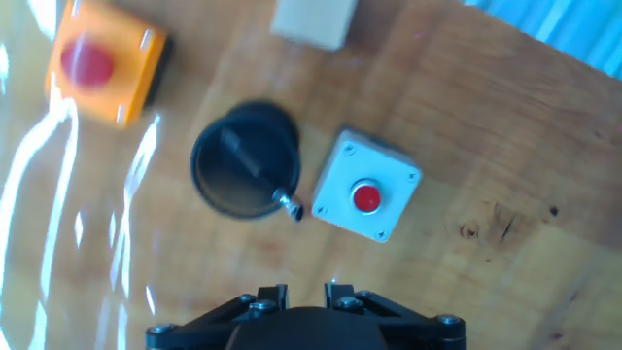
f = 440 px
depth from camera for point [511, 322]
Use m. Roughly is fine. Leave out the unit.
0.51

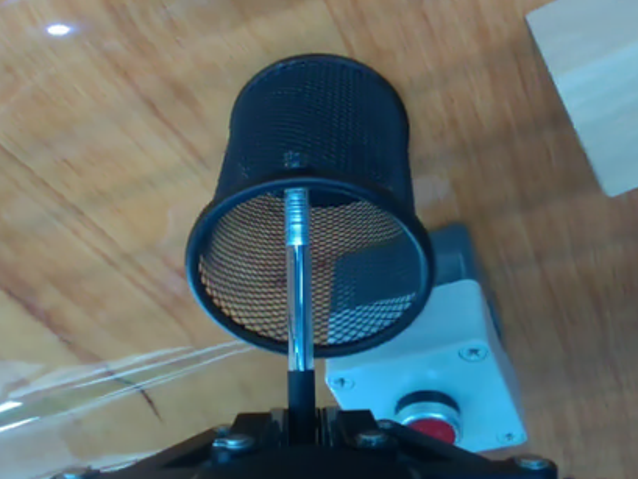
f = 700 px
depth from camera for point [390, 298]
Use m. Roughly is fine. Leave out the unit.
0.28

